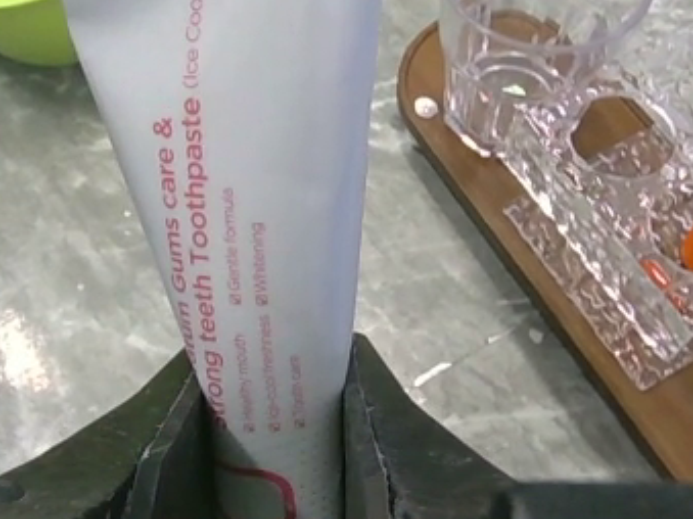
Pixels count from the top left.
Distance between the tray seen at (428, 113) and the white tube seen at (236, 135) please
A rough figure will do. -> About 31 cm.
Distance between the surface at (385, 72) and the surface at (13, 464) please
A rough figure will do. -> About 27 cm.
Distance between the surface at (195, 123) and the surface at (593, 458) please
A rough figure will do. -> About 30 cm.
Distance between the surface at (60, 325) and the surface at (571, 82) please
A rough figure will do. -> About 25 cm.
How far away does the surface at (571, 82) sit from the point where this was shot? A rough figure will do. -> Maybe 31 cm.
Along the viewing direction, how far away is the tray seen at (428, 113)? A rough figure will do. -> Approximately 40 cm.
